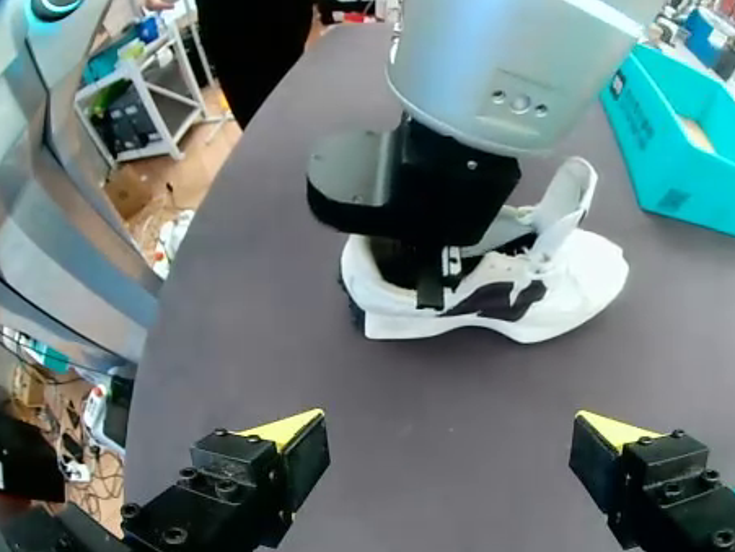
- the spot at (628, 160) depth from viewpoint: 403 mm.
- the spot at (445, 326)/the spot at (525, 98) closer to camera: The spot at (525, 98).
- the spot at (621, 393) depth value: 266 mm.
